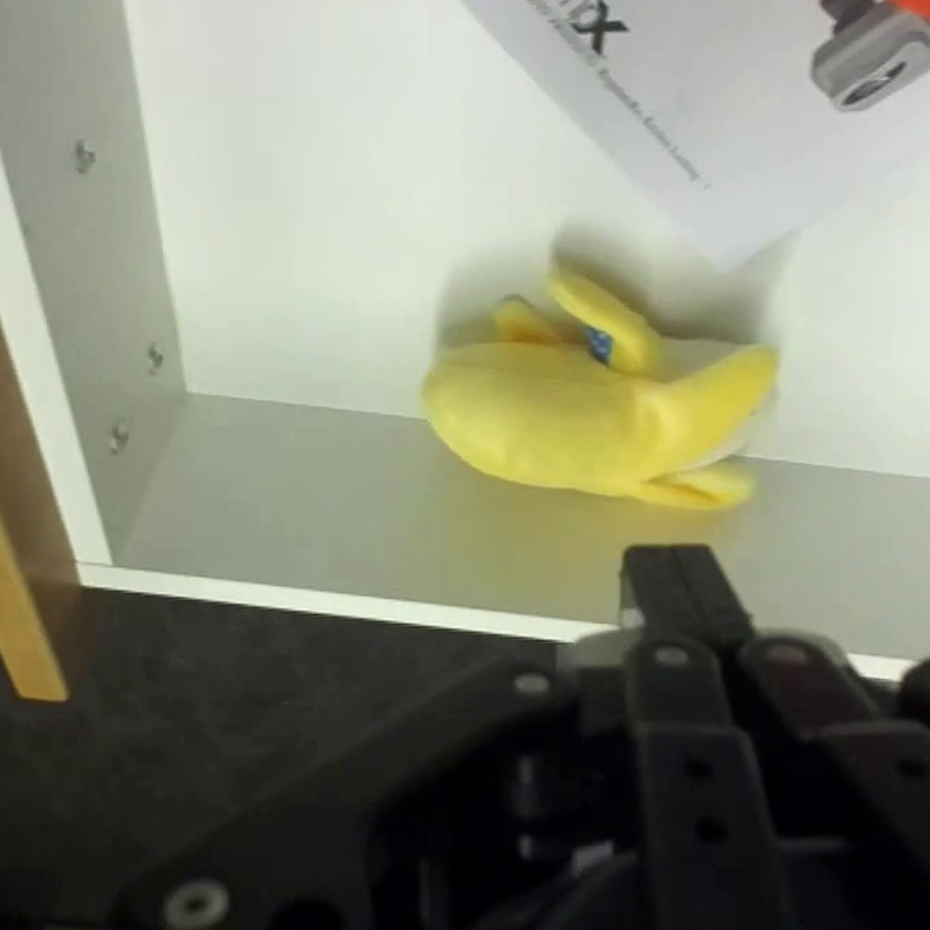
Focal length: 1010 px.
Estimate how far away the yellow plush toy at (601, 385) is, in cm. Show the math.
Actual size ≈ 11.7 cm
Edges: (439, 350), (758, 419)
Apparent size = √((758 − 439)² + (419 − 350)²) = 326 px
Depth = focal length × actual size ÷ apparent size = 1010 × 11.7 ÷ 326 = 36.2 cm
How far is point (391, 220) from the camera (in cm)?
36.1
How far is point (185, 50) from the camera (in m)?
0.321
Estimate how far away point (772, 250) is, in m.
0.349
